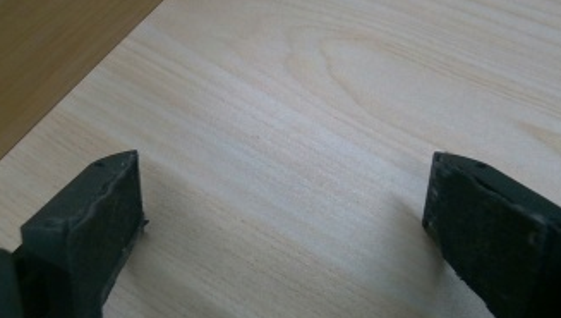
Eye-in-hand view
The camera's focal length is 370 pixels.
Quick one: the point at (60, 205) or the point at (428, 11), which is farther out from the camera? -> The point at (428, 11).
The point at (79, 236) and the point at (108, 143): which of them is farther from the lens? -> The point at (108, 143).
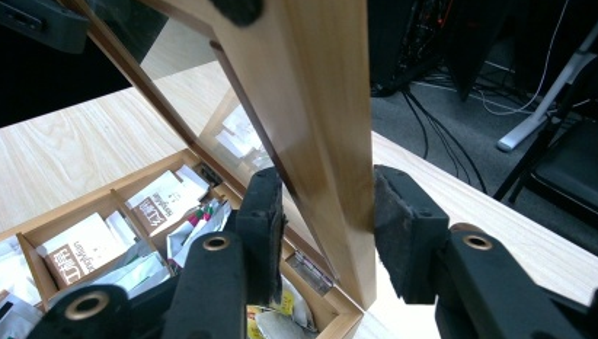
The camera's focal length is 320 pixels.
Quick one: the point at (521, 35) or the point at (83, 28), which is farther out from the camera? -> The point at (521, 35).
The point at (24, 237) and the point at (125, 194): which of them is farther from the lens? -> The point at (125, 194).
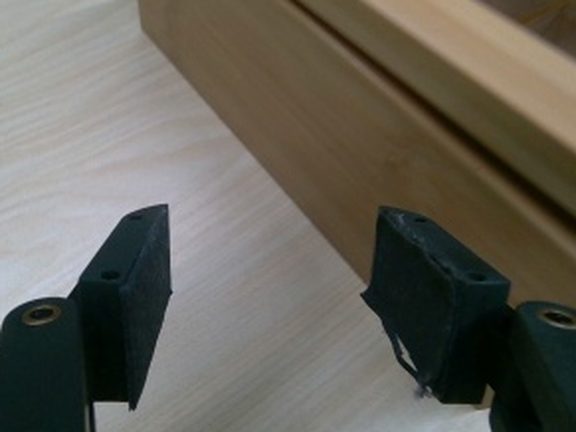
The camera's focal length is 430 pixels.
Quick one: the point at (86, 123) or the point at (420, 421), which is farther out from the camera? -> The point at (86, 123).
The point at (351, 151) and the point at (107, 141): which of them is farther from the lens? -> The point at (107, 141).
